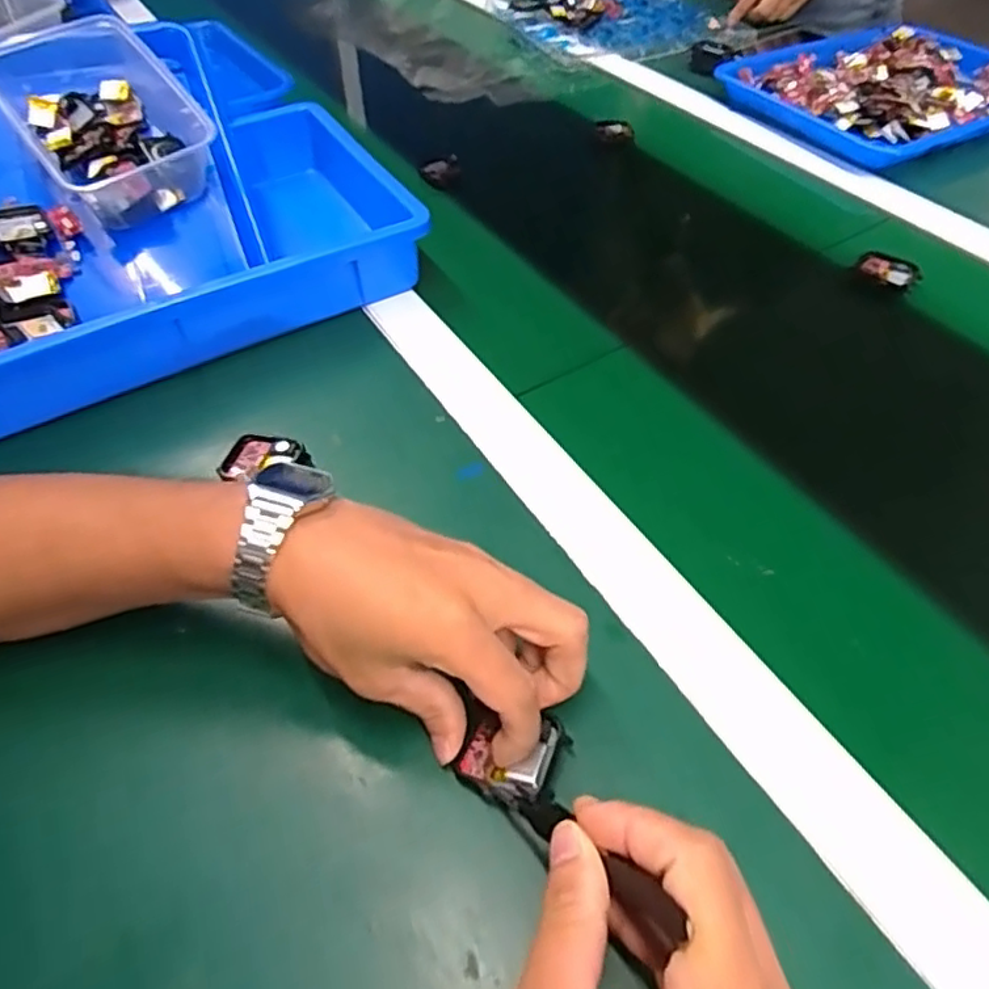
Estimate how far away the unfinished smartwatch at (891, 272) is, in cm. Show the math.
Opposite edges: (856, 261), (918, 282)
True span ≈ 5.2 cm
Span in pixels = sqrt((918 - 856)^2 + (282 - 261)^2) = 65 px
Focal length ≈ 730 px
Distance from the camera = focal length * true span / span in pixels = 730 * 5.2 / 65 = 58.4 cm
